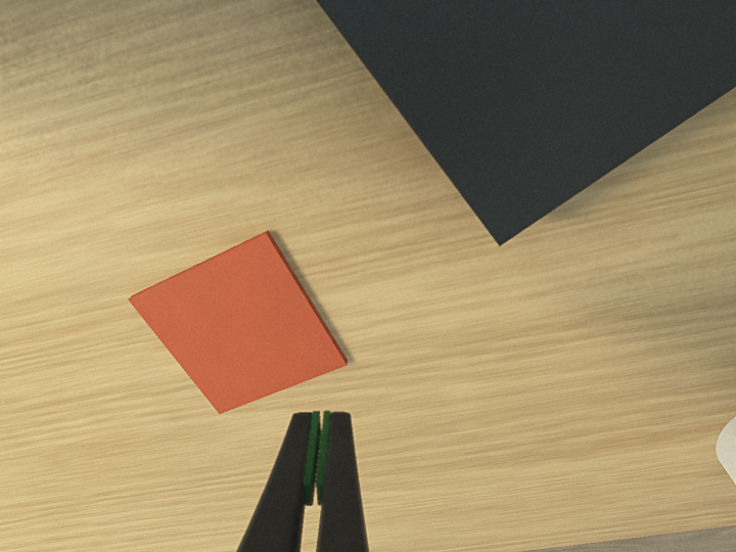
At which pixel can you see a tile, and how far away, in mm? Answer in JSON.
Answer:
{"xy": [240, 324], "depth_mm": 188}

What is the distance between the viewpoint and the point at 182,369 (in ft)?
0.669

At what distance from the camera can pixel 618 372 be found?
0.196 metres

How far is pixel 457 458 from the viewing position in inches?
8.71

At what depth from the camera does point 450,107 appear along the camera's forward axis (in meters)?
0.121

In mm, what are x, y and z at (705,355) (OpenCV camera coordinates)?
(144, 34, 191)

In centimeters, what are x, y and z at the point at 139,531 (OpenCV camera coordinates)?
(-13.0, 14.5, 25.4)

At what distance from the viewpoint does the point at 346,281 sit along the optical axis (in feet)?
0.597

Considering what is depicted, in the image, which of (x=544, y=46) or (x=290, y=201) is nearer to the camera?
(x=544, y=46)

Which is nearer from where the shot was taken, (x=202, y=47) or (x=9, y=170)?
(x=202, y=47)

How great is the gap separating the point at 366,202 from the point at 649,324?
5.03 inches

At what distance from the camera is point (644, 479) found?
0.223 metres

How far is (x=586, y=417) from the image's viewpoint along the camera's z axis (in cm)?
20.7

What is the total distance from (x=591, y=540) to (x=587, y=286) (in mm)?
158

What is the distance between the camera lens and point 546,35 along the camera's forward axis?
0.113 metres

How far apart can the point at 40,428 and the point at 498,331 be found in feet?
0.747

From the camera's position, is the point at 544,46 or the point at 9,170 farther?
the point at 9,170

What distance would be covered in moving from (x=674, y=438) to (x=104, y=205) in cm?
26.9
